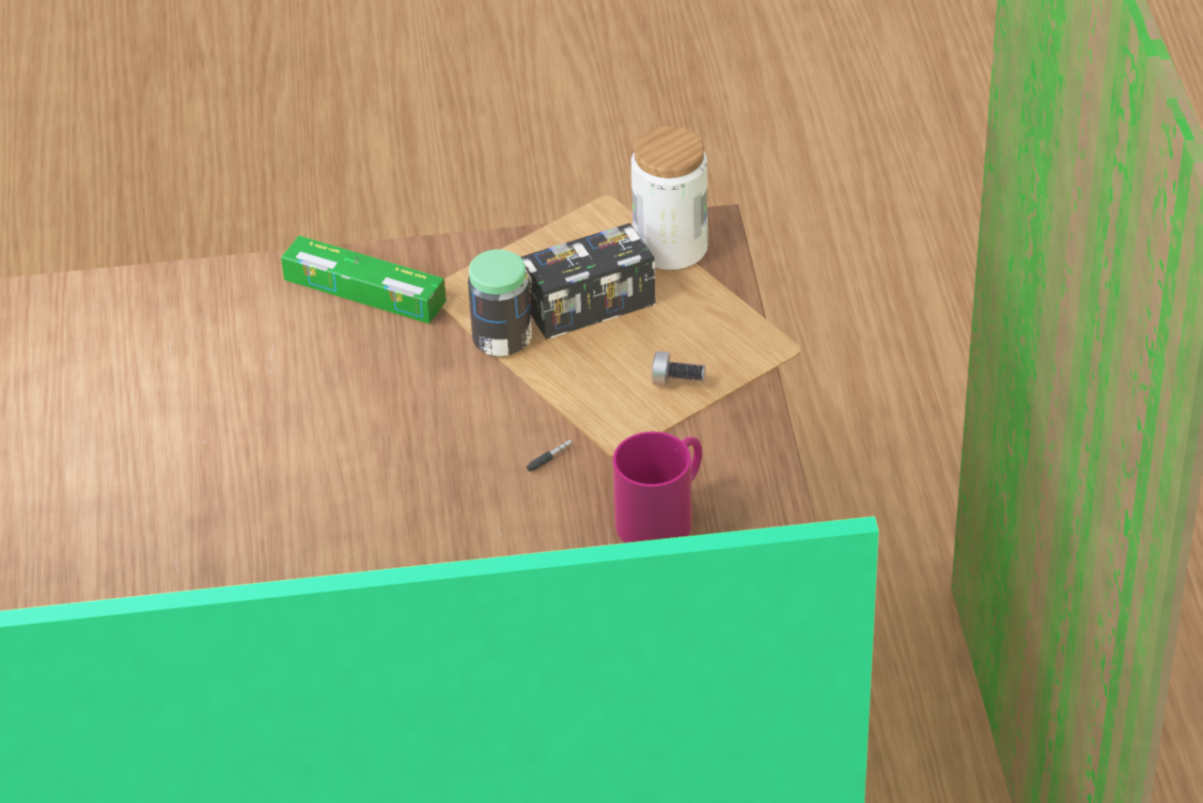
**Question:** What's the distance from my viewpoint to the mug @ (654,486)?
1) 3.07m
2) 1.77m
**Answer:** 1

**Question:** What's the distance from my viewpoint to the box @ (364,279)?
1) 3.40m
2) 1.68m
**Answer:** 1

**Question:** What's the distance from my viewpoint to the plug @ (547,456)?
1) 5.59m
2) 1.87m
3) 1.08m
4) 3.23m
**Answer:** 4

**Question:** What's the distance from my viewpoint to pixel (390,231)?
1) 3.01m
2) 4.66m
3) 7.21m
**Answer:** 2

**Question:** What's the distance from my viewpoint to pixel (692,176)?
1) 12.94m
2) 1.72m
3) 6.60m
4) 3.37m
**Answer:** 4

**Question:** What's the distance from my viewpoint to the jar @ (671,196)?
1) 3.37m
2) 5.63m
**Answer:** 1

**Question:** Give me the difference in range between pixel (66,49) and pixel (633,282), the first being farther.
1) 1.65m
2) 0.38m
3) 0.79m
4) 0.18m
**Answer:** 1

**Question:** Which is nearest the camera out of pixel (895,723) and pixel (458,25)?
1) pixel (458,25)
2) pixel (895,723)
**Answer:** 2

